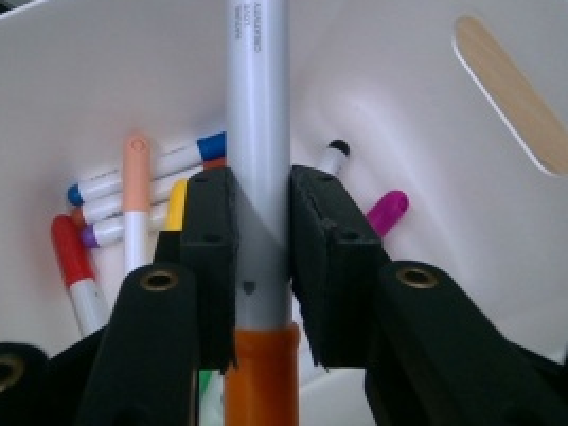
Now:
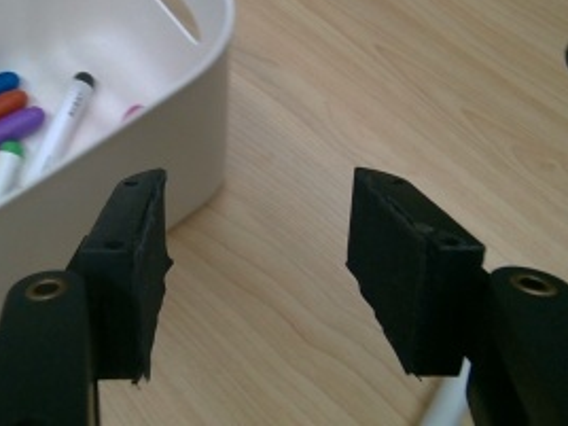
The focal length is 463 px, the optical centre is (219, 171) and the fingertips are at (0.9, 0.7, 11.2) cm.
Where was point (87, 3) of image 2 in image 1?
[364, 68]
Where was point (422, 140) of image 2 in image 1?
out of view
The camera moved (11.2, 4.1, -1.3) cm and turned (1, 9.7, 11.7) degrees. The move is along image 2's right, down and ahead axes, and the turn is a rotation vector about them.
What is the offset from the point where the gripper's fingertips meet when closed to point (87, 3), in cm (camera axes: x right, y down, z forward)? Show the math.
Same point in image 1: (364, 68)
Lens distortion: small
With the camera's turn undone = (364, 68) rotated by (-1, -9.7, -11.7) degrees = (260, 61)
Parallax in x = 260 - 87 = 173 px
Pixels from centre = 260 - 219 = 41 px
Depth = (focal length * move right - pixels from centre * move ahead) / parallax = (463 * 11.2 - 41 * (-1.3)) / 173 = (5185.6 - (-53.3)) / 173 = 5238.9 / 173 = 30.3 cm
Right of the camera = (x - centre x) * depth / focal length = (87 - 219) * 30.3 / 463 = -8.6 cm
Down from the camera = (y - centre y) * depth / focal length = (3 - 171) * 30.3 / 463 = -11.0 cm
From the fingertips = (right, down, depth) - fingertips = (-8.6, -11.0, 30.3) - (0.9, 0.7, 11.2) = (-9.5, -11.7, 19.1) cm
Between the fingers? no
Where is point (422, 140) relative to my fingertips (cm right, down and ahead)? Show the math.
Same point in image 1: out of view, so can't triangulate
Depth by eye ≈ 30.4 cm
Right of the camera = (x - centre x) * depth / focal length = (422 - 219) * 30.4 / 463 = 13.3 cm
Down from the camera = (y - centre y) * depth / focal length = (140 - 171) * 30.4 / 463 = -2.0 cm
From the fingertips = (right, down, depth) - fingertips = (13.3, -2.0, 30.4) - (0.9, 0.7, 11.2) = (12.4, -2.7, 19.2) cm
Between the fingers? no
